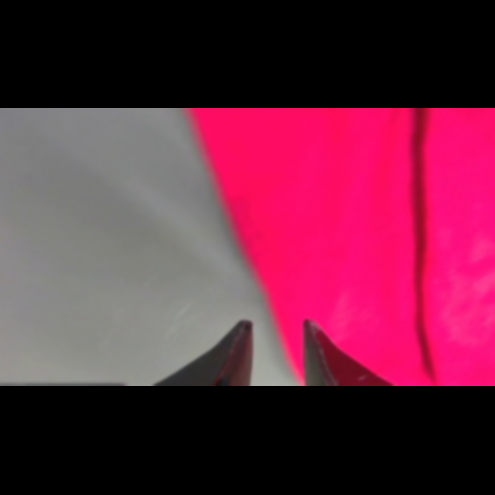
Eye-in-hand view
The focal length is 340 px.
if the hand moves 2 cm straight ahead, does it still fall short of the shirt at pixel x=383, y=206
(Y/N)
Y
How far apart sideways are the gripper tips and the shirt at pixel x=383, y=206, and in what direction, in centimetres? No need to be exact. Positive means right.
5
